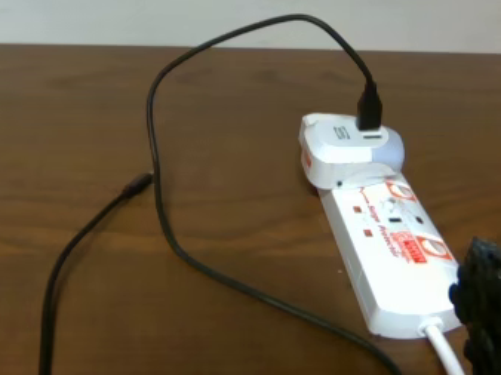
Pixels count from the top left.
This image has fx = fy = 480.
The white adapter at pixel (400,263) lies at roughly 28.2 cm from the camera.
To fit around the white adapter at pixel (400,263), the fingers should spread 6.1 cm.
